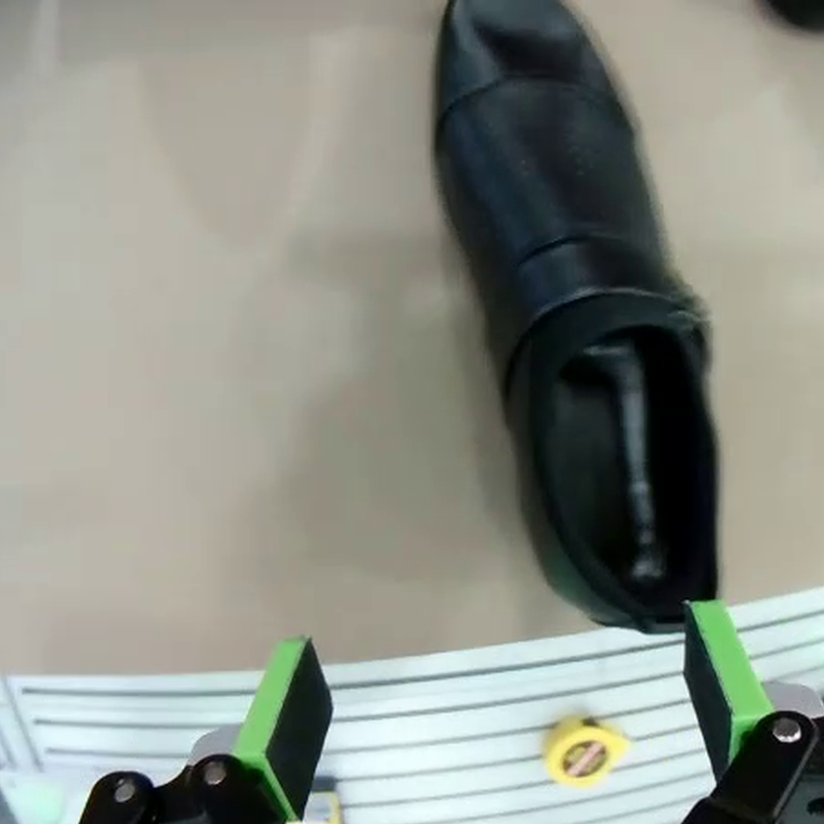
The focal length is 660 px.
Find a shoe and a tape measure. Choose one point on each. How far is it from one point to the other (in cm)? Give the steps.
Shoe: pixel (595, 327), depth: about 19.1 cm
Tape measure: pixel (584, 748), depth: about 49.1 cm
Gap in the image plane: about 27.9 cm
Depth gap = 49.1 - 19.1 = 30.0 cm
Distance = sqrt(gap in the image plane^2 + depth gap^2) = sqrt(27.9^2 + 30.0^2) = 41.0 cm
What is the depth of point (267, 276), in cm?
26.1
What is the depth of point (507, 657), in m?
0.483
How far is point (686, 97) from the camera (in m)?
0.276
